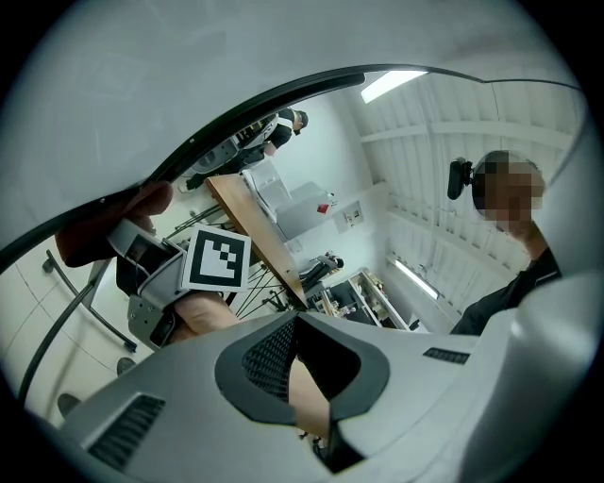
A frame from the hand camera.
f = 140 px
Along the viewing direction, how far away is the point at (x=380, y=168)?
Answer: about 236.4 cm
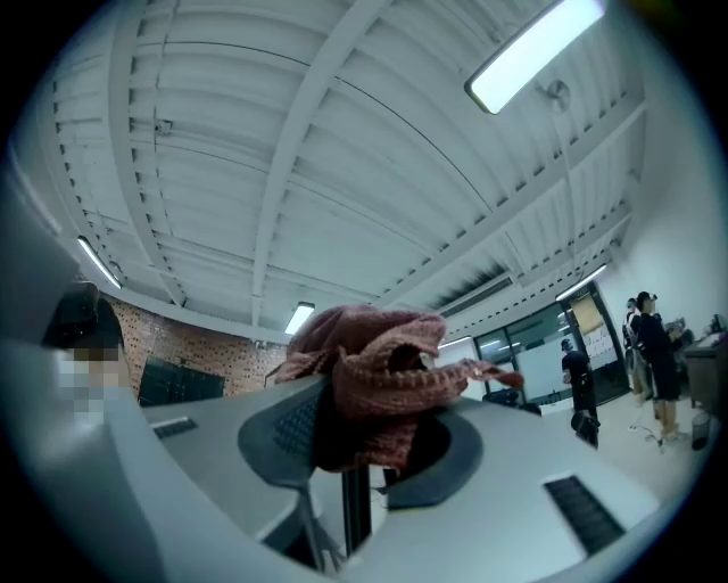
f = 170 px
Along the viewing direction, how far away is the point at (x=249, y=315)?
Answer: about 270.4 cm
